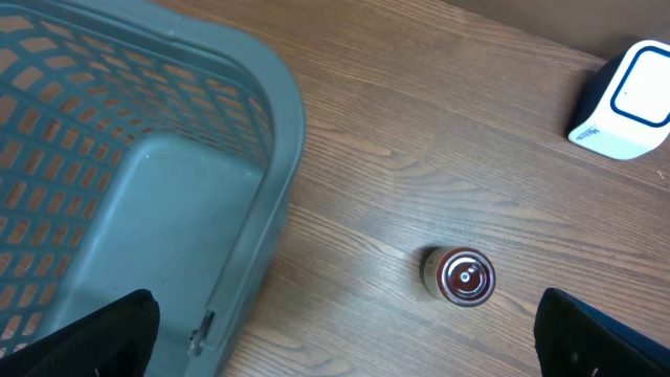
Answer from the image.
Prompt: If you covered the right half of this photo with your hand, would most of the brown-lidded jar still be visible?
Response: No.

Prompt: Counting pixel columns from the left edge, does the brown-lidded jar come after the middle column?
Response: Yes.

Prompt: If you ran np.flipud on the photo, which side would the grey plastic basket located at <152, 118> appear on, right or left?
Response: Left.

